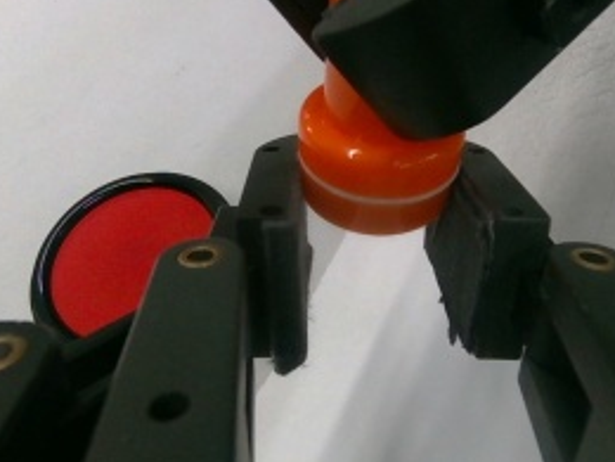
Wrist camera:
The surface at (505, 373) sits 0.145 m from the camera.
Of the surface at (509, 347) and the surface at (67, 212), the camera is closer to the surface at (509, 347).
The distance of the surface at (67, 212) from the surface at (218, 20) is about 0.120 m.
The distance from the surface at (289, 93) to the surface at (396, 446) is 0.141 m.
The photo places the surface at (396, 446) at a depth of 0.139 m.
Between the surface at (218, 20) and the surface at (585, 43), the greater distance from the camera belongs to the surface at (218, 20).
